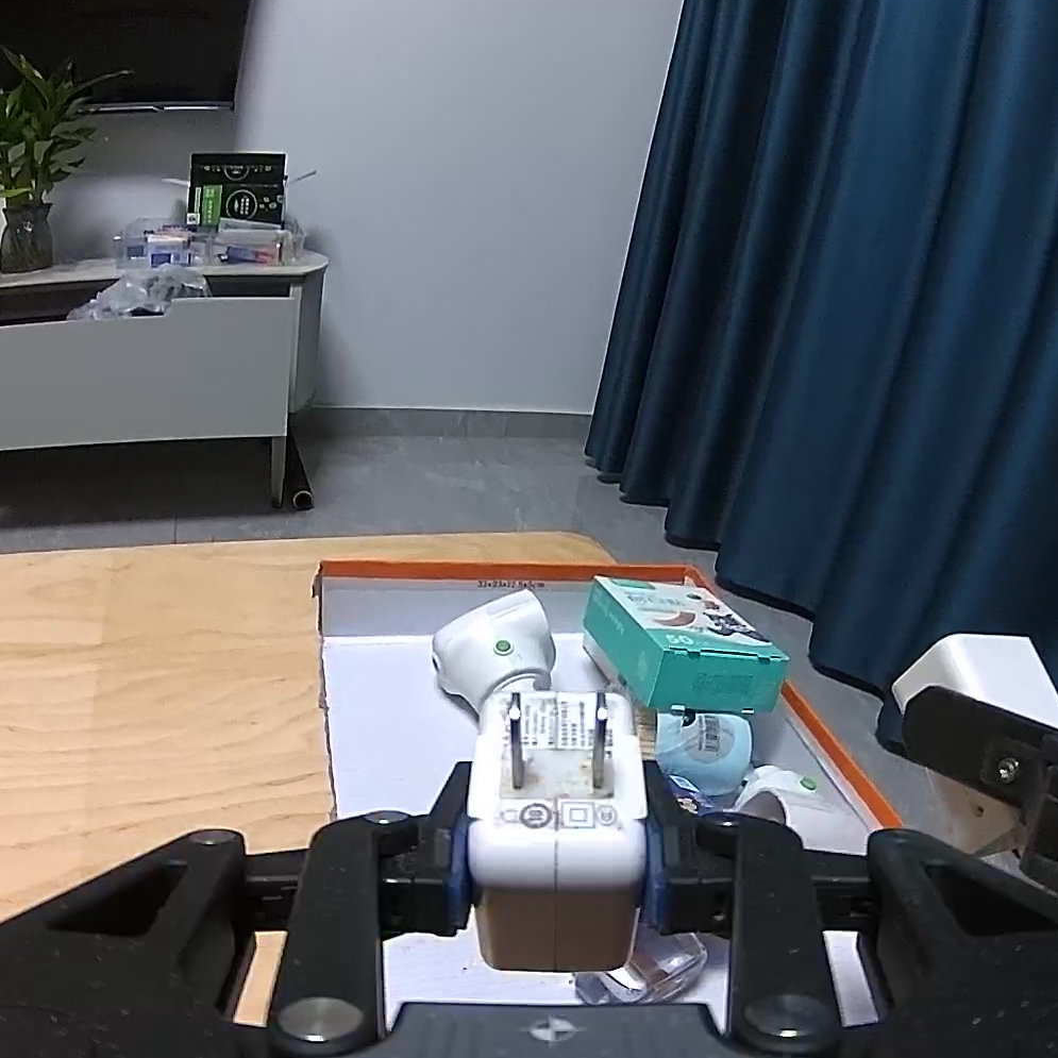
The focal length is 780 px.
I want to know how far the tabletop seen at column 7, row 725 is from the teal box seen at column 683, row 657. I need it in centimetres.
28.2 cm
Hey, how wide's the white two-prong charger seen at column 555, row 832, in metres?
0.025 m
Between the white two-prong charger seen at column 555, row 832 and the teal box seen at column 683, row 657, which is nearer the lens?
The white two-prong charger
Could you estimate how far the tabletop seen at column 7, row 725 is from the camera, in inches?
10.6 in
